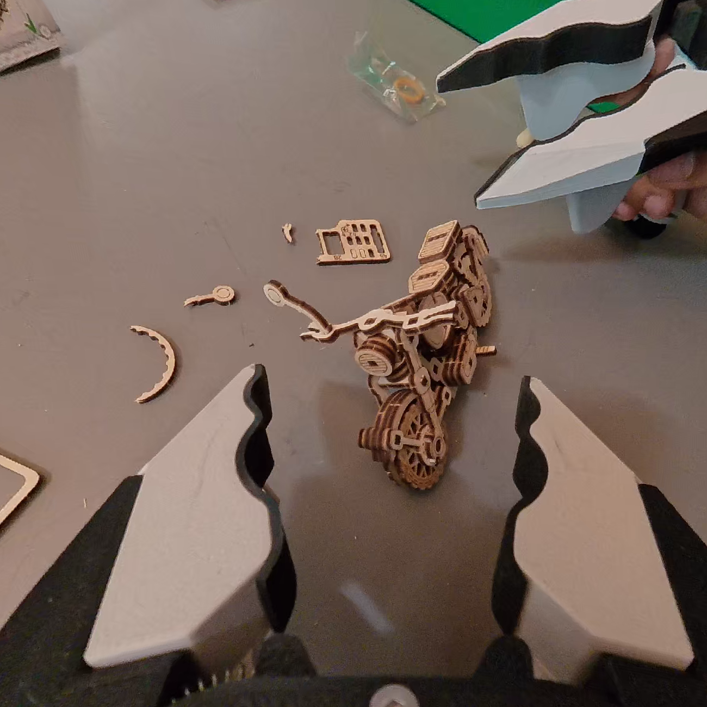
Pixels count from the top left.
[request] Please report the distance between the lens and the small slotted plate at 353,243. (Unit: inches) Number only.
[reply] 9
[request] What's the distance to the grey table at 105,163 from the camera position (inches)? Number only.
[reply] 10
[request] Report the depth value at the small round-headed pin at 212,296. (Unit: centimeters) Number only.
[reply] 21
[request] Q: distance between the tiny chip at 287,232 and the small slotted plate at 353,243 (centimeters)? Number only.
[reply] 3
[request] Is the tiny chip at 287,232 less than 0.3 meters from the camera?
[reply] Yes
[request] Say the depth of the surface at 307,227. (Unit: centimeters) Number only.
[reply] 24
